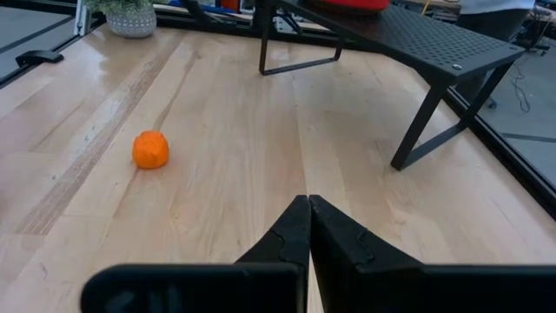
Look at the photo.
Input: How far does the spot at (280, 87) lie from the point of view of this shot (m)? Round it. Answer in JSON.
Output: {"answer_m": 0.50}
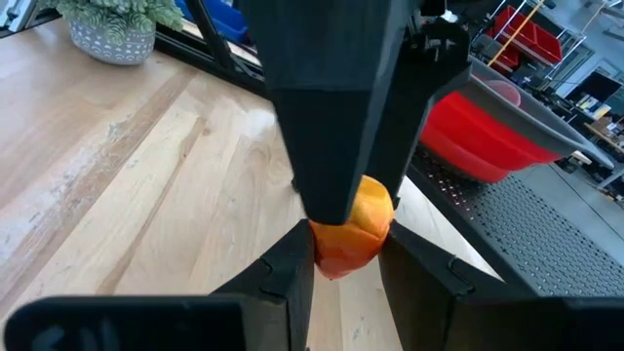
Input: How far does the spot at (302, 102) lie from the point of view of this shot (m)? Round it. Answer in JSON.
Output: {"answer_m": 0.08}
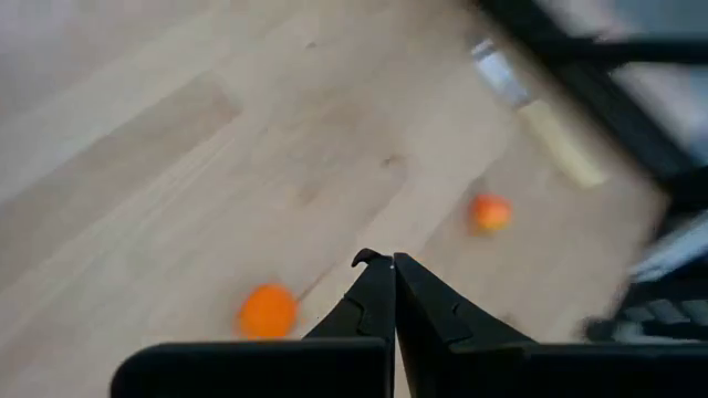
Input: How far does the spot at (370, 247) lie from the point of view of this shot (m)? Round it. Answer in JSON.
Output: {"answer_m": 0.30}
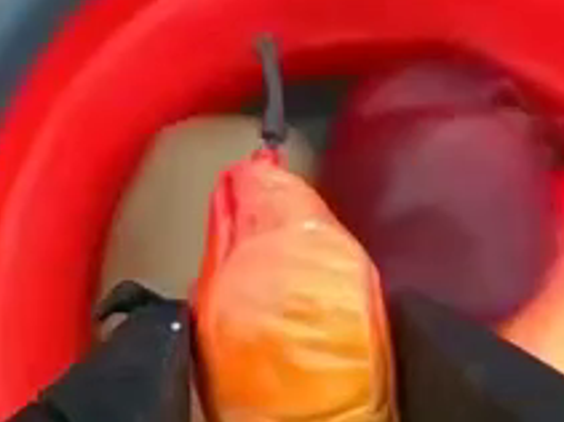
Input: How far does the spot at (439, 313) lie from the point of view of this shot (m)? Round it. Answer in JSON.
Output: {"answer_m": 0.10}
